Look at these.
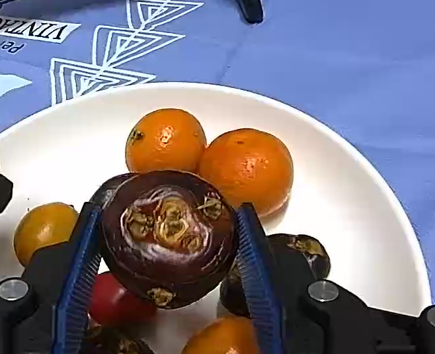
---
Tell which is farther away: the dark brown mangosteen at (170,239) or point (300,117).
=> Point (300,117).
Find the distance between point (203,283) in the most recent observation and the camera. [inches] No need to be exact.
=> Around 4in.
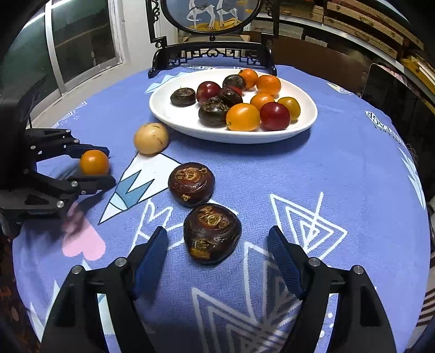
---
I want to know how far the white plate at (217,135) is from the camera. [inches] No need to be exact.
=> Around 6in.
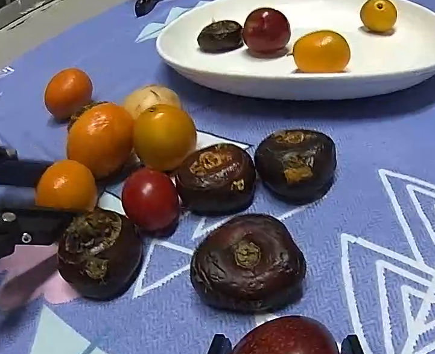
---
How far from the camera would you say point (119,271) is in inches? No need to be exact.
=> Around 6in.
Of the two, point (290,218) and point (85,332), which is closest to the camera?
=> Point (85,332).
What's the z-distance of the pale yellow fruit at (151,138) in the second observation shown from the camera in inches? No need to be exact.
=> Around 7in.
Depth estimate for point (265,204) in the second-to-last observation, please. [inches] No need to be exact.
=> Around 6in.
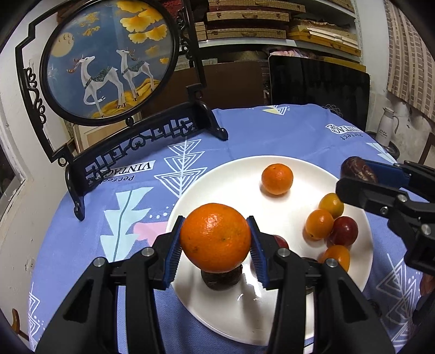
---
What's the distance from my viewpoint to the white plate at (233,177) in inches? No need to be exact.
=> Around 10in.
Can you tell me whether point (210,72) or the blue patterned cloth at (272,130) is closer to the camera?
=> The blue patterned cloth at (272,130).
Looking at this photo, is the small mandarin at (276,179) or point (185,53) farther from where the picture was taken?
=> Point (185,53).
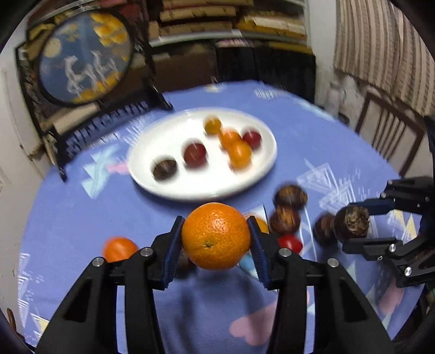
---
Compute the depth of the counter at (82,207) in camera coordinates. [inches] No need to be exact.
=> Around 9in.
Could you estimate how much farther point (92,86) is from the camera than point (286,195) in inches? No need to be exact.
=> Around 4in.
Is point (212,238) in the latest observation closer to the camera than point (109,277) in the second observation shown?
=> No.
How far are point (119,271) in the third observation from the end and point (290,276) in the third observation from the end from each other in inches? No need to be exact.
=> Around 3in.
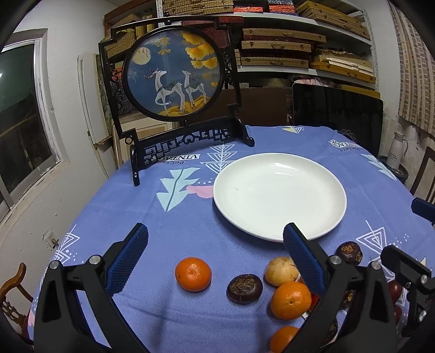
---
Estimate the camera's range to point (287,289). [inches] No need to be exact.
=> Around 5in.
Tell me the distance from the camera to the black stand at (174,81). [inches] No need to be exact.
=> Around 16in.
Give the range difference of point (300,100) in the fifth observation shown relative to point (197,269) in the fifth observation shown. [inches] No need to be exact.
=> Around 12in.
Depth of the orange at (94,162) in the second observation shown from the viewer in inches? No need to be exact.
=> Around 6in.
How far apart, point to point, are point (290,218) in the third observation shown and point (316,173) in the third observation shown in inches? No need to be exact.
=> Around 1in.
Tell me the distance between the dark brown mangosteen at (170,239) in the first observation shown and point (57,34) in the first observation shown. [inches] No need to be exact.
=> Around 13in.
